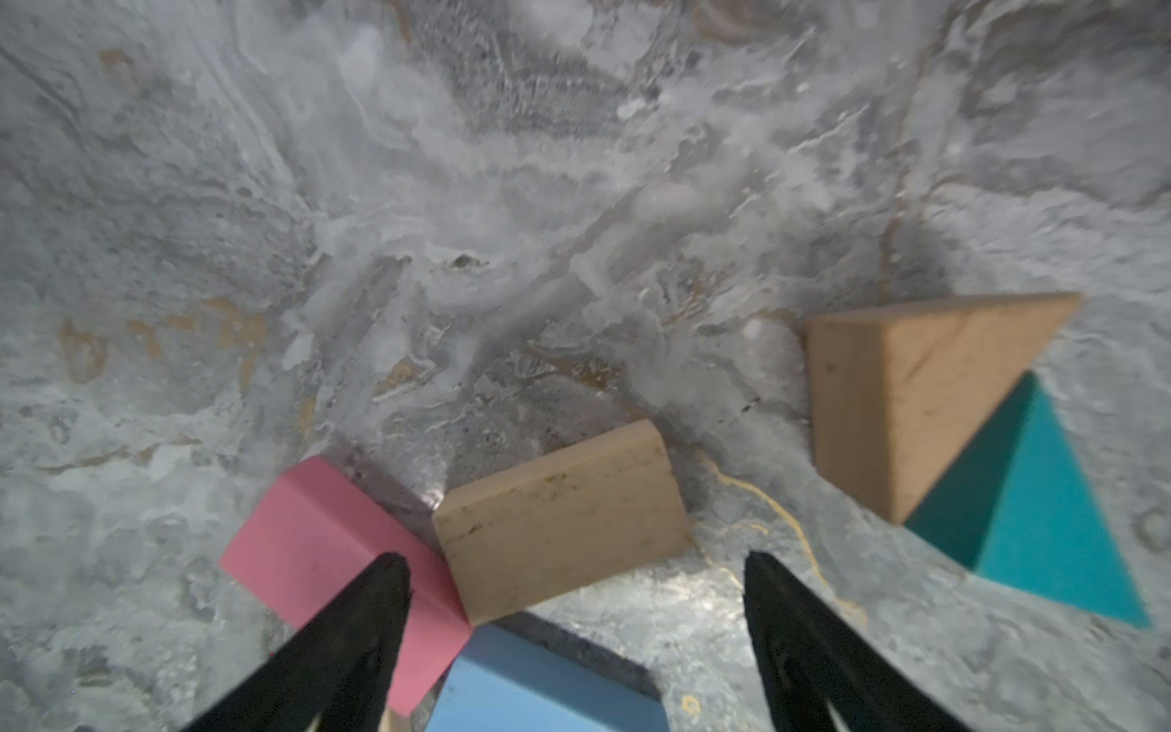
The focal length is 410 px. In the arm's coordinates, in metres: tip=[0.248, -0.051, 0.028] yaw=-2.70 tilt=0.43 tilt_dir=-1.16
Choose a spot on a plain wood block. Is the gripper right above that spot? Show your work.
Plain wood block: at (557, 519)
Spot straight below the gripper: (577, 562)
Offset right in the image ≈ -0.005 m
Offset up in the image ≈ 0.010 m
Image right, in the arm's axes = (cos(yaw), sin(yaw)) = (cos(-2.70), sin(-2.70)) = (-0.904, -0.427)
Image up, in the arm's axes = (-sin(yaw), cos(yaw)) = (0.427, -0.904)
Move = offset right * image right + offset up * image up = -0.005 * (-0.904, -0.427) + 0.010 * (0.427, -0.904) = (0.009, -0.007) m
New position = tip + move = (0.248, -0.051) + (0.009, -0.007) = (0.257, -0.058) m
Length of the move = sqrt(0.009^2 + (-0.007)^2) = 0.011 m
Lined up (within 0.02 m)? 0.011 < 0.02, so yes
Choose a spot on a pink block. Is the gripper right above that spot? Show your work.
Pink block: at (316, 546)
Spot straight below the gripper: (577, 562)
Offset right in the image ≈ -0.065 m
Offset up in the image ≈ 0.004 m
Image right, in the arm's axes = (cos(yaw), sin(yaw)) = (cos(-2.70), sin(-2.70)) = (-0.904, -0.427)
Image up, in the arm's axes = (-sin(yaw), cos(yaw)) = (0.427, -0.904)
Move = offset right * image right + offset up * image up = -0.065 * (-0.904, -0.427) + 0.004 * (0.427, -0.904) = (0.060, 0.024) m
New position = tip + move = (0.248, -0.051) + (0.060, 0.024) = (0.308, -0.027) m
Length of the move = sqrt(0.060^2 + 0.024^2) = 0.065 m
Lined up (within 0.02 m)? 0.065 >= 0.02, so no
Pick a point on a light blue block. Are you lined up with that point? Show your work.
Light blue block: at (538, 684)
Spot straight below the gripper: (577, 562)
Offset right in the image ≈ -0.010 m
Offset up in the image ≈ -0.032 m
Image right, in the arm's axes = (cos(yaw), sin(yaw)) = (cos(-2.70), sin(-2.70)) = (-0.904, -0.427)
Image up, in the arm's axes = (-sin(yaw), cos(yaw)) = (0.427, -0.904)
Move = offset right * image right + offset up * image up = -0.010 * (-0.904, -0.427) + (-0.032) * (0.427, -0.904) = (-0.005, 0.033) m
New position = tip + move = (0.248, -0.051) + (-0.005, 0.033) = (0.243, -0.018) m
Length of the move = sqrt((-0.005)^2 + 0.033^2) = 0.033 m
Lined up (within 0.02 m)? 0.033 >= 0.02, so no
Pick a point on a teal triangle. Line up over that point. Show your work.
Teal triangle: at (1052, 526)
Spot straight below the gripper: (577, 562)
Offset right in the image ≈ 0.099 m
Offset up in the image ≈ 0.014 m
Image right, in the arm's axes = (cos(yaw), sin(yaw)) = (cos(-2.70), sin(-2.70)) = (-0.904, -0.427)
Image up, in the arm's axes = (-sin(yaw), cos(yaw)) = (0.427, -0.904)
Move = offset right * image right + offset up * image up = 0.099 * (-0.904, -0.427) + 0.014 * (0.427, -0.904) = (-0.084, -0.055) m
New position = tip + move = (0.248, -0.051) + (-0.084, -0.055) = (0.164, -0.106) m
Length of the move = sqrt((-0.084)^2 + (-0.055)^2) = 0.100 m
Lined up before the move (within 0.02 m)? 0.100 >= 0.02, so no
